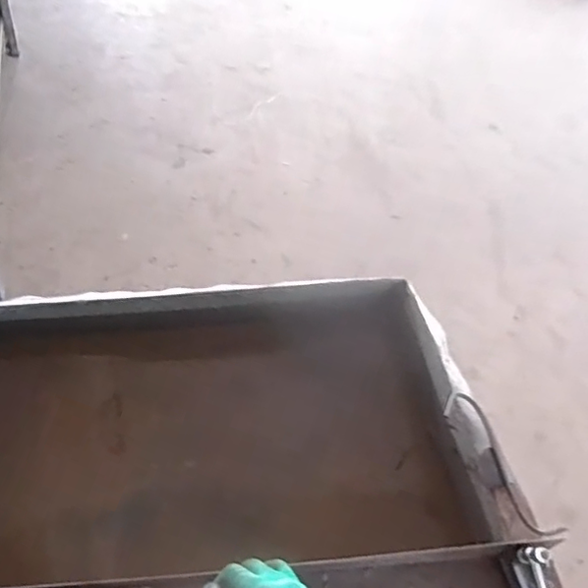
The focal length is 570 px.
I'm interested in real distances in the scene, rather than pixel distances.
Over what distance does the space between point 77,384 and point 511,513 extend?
66.2 cm

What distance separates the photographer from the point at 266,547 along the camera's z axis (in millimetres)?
803

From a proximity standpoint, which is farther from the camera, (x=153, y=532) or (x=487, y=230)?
(x=487, y=230)

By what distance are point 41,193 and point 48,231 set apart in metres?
0.16

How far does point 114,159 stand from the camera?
7.310ft

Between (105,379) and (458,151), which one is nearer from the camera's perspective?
(105,379)

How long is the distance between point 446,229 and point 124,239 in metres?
1.20

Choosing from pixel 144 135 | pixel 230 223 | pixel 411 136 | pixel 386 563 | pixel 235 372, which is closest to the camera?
pixel 386 563

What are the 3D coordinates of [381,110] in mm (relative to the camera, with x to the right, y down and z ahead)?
(327, -785, 2865)

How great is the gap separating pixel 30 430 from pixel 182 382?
10.69 inches

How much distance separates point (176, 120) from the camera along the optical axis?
242.7cm

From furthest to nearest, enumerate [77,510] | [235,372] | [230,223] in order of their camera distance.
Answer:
[230,223]
[235,372]
[77,510]

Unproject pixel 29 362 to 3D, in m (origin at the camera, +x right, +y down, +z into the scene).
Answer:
(-0.444, 0.113, 0.880)

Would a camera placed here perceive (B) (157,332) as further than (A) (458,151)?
No

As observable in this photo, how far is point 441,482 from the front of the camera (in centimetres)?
91.9

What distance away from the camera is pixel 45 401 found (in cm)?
88.2

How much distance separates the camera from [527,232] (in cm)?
241.6

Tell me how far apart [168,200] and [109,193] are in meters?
0.24

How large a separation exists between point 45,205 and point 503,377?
170.5 centimetres

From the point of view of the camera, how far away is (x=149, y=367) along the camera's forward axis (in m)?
0.97

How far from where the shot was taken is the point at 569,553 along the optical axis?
1.66 metres

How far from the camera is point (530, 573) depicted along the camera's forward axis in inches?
27.66

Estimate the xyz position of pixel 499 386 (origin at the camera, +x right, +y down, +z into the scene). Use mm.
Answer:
(608, 314, 2006)
